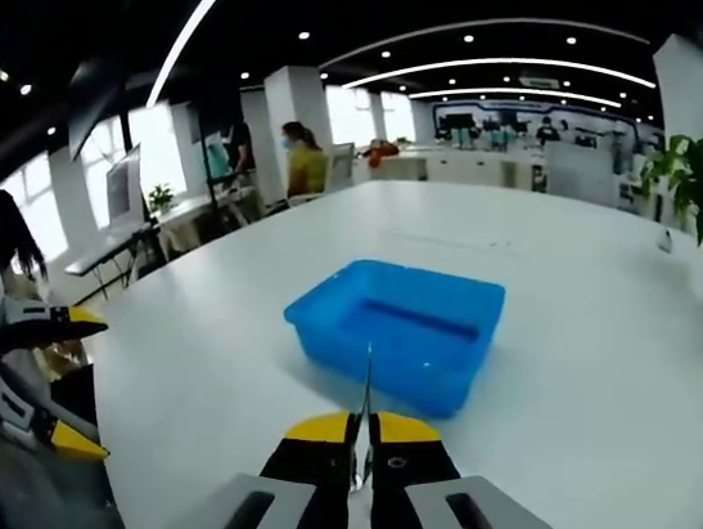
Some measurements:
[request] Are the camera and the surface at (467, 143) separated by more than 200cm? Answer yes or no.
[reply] Yes.
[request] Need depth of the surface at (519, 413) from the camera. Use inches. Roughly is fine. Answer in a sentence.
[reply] The surface at (519, 413) is at a depth of 6in.
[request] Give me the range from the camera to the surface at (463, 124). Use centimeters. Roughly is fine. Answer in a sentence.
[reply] The surface at (463, 124) has a depth from the camera of 449cm.
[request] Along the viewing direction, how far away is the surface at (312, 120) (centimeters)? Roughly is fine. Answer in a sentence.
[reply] Looking through the camera, the surface at (312, 120) is about 392cm away.
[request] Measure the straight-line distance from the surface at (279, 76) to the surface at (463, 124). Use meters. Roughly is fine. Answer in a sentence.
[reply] The Euclidean distance from the surface at (279, 76) to the surface at (463, 124) measures 3.46m.
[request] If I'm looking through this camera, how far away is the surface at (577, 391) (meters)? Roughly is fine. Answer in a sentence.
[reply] The surface at (577, 391) is at a depth of 0.15m.
